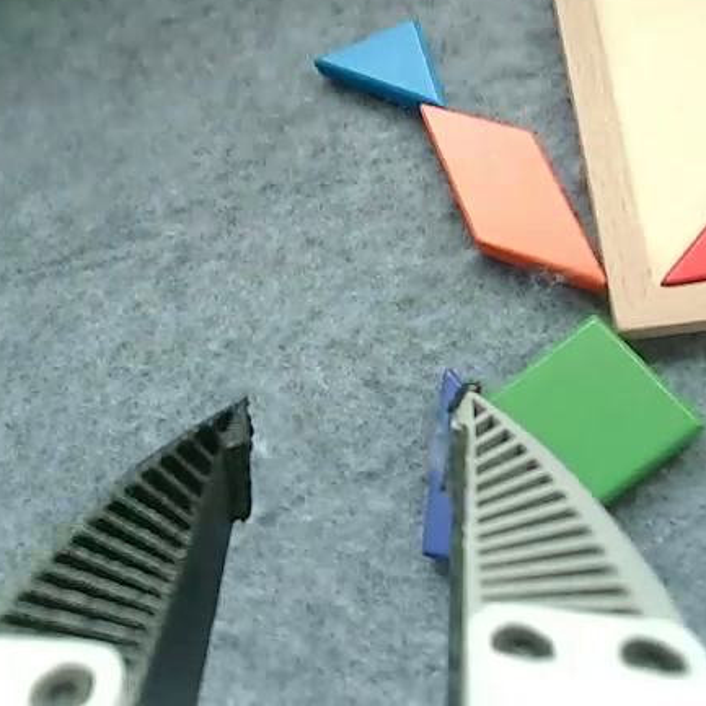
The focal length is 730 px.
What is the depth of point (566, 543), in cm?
8.9
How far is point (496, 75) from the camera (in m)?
0.22
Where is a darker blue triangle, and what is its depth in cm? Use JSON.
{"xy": [387, 66], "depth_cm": 22.6}
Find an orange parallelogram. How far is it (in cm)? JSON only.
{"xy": [522, 220], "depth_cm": 19.3}
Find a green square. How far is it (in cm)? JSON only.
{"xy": [591, 400], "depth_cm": 17.3}
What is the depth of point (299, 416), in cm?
21.1
